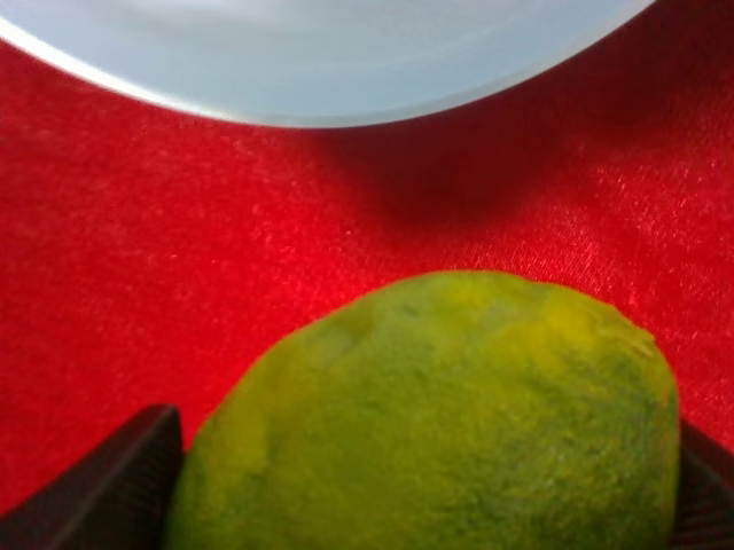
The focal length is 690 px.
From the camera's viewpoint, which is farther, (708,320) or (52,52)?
(708,320)

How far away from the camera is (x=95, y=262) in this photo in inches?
8.01

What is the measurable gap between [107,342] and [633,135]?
0.539ft

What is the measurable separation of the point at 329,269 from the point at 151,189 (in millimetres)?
54

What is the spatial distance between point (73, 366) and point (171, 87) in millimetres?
113

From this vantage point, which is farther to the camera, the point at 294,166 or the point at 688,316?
the point at 688,316

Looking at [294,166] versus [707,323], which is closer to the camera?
[294,166]

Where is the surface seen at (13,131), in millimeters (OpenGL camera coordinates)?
(-95, 39, -185)

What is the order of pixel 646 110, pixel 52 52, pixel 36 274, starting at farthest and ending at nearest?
pixel 36 274 > pixel 646 110 > pixel 52 52

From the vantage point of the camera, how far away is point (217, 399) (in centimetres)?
22.7

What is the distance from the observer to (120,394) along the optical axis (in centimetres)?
22.6

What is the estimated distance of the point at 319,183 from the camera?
0.191m

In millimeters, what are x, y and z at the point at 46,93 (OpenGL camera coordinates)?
(-84, 48, -180)

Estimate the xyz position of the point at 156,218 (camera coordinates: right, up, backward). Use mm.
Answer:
(-61, 17, -197)

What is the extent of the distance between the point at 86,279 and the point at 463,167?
0.114 m

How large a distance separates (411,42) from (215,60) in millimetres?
44

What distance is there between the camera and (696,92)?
0.179 meters

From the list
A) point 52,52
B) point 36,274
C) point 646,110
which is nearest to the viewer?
point 52,52

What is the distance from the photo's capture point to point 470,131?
18.4 cm

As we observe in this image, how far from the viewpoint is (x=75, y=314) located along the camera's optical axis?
0.696ft

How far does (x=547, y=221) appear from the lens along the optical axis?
0.196m

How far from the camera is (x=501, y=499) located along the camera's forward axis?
7.9cm
